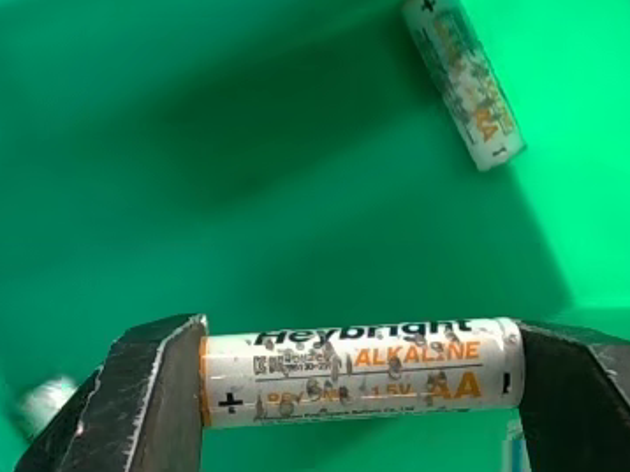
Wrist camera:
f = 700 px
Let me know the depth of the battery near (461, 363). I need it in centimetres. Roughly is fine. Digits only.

10

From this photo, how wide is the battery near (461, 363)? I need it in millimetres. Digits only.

13

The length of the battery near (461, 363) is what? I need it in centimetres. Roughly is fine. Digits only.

5

